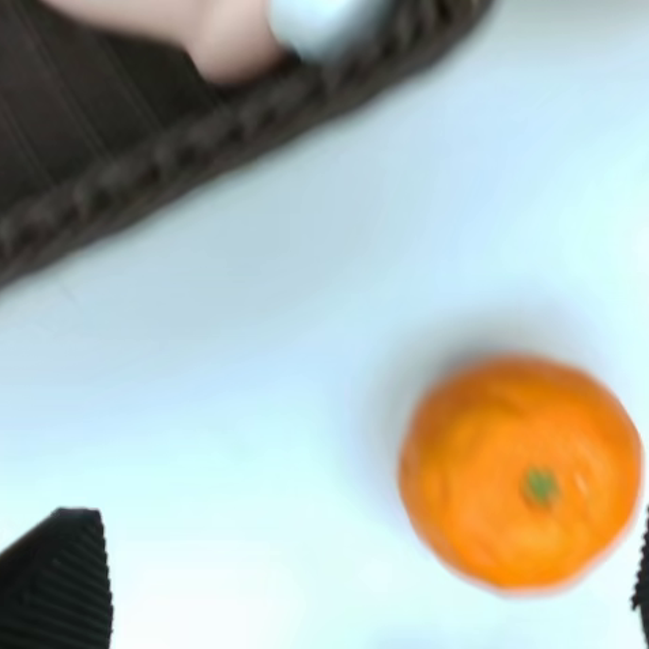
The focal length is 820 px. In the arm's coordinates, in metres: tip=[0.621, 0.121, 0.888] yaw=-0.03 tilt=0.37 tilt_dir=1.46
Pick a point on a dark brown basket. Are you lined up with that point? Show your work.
Dark brown basket: at (55, 131)
Going straight down, the gripper lands at: (345, 400)
Gap right in the picture ≈ -0.095 m
Gap up in the picture ≈ 0.090 m
Picture right, in the arm's axes = (cos(yaw), sin(yaw)) = (cos(-0.03), sin(-0.03)) = (1.000, -0.030)
Picture up, in the arm's axes = (-sin(yaw), cos(yaw)) = (0.030, 1.000)
Move = gap right × picture right + gap up × picture up = -0.095 × (1.000, -0.030) + 0.090 × (0.030, 1.000) = (-0.092, 0.093) m
New position = tip + move = (0.621, 0.121) + (-0.092, 0.093) = (0.529, 0.214) m
Distance to move = √((-0.092)² + 0.093²) = 0.131 m
Lined up (within 0.02 m)? 0.131 ≥ 0.02, so no
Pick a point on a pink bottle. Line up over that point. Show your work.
Pink bottle: at (237, 37)
Going straight down, the gripper lands at: (345, 400)
Gap right in the picture ≈ -0.028 m
Gap up in the picture ≈ 0.098 m
Picture right, in the arm's axes = (cos(yaw), sin(yaw)) = (cos(-0.03), sin(-0.03)) = (1.000, -0.030)
Picture up, in the arm's axes = (-sin(yaw), cos(yaw)) = (0.030, 1.000)
Move = gap right × picture right + gap up × picture up = -0.028 × (1.000, -0.030) + 0.098 × (0.030, 1.000) = (-0.025, 0.099) m
New position = tip + move = (0.621, 0.121) + (-0.025, 0.099) = (0.596, 0.220) m
Distance to move = √((-0.025)² + 0.099²) = 0.102 m
Lined up before moving (within 0.02 m)? 0.102 ≥ 0.02, so no
